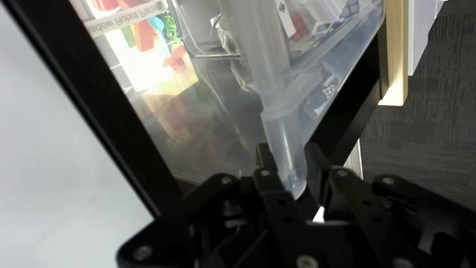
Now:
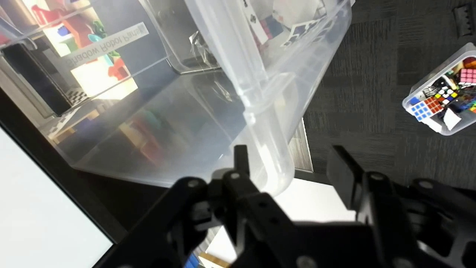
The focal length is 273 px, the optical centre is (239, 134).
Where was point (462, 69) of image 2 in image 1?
out of view
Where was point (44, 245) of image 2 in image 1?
out of view
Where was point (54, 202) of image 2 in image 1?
hidden
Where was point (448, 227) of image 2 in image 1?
on the gripper
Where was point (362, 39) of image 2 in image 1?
[445, 36]
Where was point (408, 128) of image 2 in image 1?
out of view
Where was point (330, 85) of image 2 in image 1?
hidden
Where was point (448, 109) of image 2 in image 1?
out of view
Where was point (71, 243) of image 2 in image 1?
out of view
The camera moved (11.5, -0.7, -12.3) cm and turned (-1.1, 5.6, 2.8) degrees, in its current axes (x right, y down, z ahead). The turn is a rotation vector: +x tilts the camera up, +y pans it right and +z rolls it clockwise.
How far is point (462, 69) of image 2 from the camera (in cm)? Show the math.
Match in image 1: out of view, so can't triangulate
Depth ~ 108.2 cm
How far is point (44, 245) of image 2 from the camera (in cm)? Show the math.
Match in image 1: out of view, so can't triangulate
Depth ~ 25.9 cm
